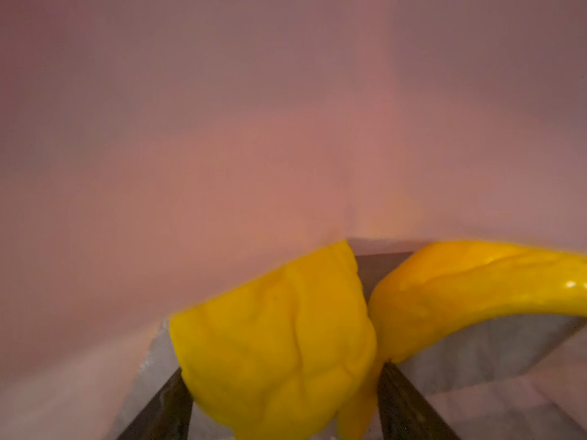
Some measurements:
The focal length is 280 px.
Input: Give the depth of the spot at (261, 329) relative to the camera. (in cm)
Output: Roughly 8.0 centimeters.
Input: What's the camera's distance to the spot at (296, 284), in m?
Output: About 0.085 meters from the camera.
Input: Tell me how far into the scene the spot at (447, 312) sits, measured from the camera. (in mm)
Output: 90 millimeters, roughly.
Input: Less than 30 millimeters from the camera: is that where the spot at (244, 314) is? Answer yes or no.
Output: no
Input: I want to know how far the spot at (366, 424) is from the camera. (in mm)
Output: It's about 95 millimeters away.
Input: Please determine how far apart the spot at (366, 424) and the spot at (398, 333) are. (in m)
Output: Best guess: 0.032 meters.
